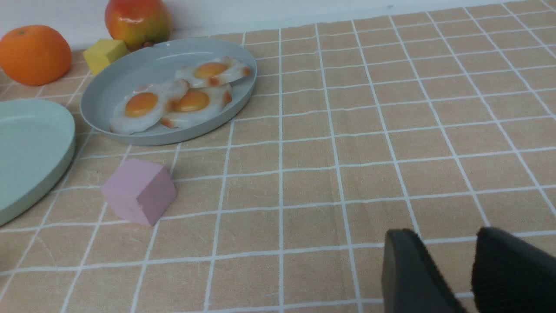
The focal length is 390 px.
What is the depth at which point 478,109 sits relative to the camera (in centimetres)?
35.9

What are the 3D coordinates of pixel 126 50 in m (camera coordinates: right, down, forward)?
(-0.192, -0.136, 0.476)

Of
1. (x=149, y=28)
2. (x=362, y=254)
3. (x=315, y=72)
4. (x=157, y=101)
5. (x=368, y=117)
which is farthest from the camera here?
(x=149, y=28)

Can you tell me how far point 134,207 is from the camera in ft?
0.94

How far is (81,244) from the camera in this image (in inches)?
11.69

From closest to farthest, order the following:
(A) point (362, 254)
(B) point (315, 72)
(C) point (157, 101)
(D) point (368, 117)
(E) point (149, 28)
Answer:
1. (A) point (362, 254)
2. (D) point (368, 117)
3. (C) point (157, 101)
4. (B) point (315, 72)
5. (E) point (149, 28)

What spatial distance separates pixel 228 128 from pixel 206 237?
127 millimetres

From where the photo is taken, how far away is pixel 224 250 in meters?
0.28

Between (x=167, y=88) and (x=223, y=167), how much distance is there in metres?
0.13

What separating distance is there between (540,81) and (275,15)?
0.33 meters

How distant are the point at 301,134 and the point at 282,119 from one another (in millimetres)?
31

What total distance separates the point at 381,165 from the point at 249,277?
139mm

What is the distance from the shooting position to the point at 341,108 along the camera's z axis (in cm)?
38.4

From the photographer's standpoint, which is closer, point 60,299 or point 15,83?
point 60,299

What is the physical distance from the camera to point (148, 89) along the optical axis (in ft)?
1.38

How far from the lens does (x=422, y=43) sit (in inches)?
17.95

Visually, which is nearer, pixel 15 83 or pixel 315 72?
pixel 315 72

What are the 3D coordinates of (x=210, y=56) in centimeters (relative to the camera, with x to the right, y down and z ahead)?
(-9.2, -12.9, 47.5)

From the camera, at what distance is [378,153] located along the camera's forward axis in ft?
1.09

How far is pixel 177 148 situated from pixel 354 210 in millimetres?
176

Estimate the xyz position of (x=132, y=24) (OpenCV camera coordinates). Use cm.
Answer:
(-18.2, -16.4, 46.6)

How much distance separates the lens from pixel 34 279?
0.28 meters
